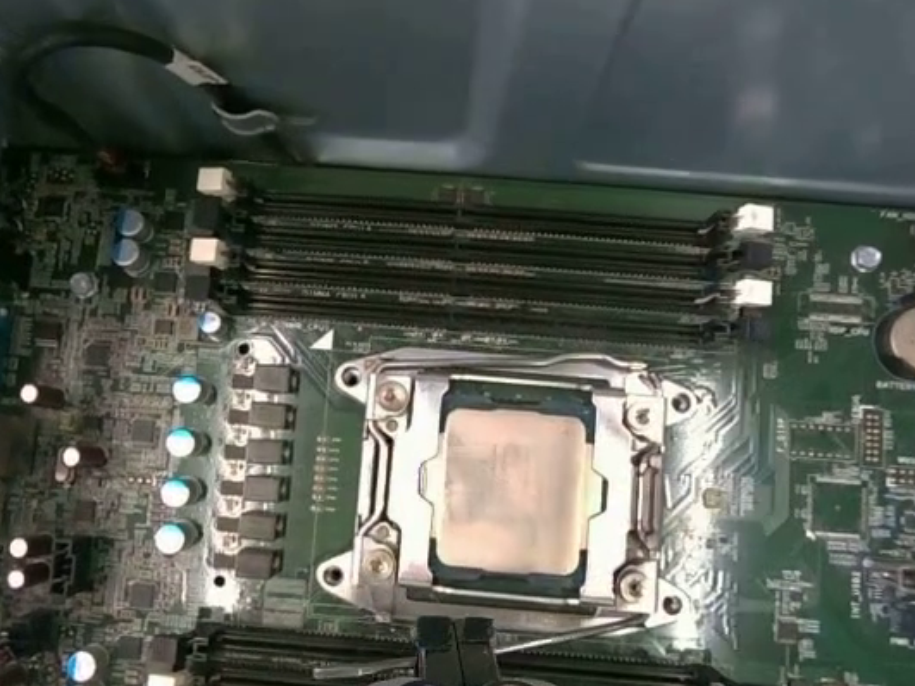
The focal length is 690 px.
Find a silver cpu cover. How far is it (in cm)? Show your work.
Pixel: (510, 505)
Opposite edges: (360, 478), (661, 498)
Size in the image = √((661 − 360)² + (498 − 478)²) = 302 px
Real size ≈ 8.2 cm
Distance from the camera = focal length × real size ÷ size in the image = 690 × 8.2 ÷ 302 = 18.7 cm
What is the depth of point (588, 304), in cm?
19.6
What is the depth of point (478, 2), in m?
0.132
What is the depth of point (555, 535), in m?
0.183
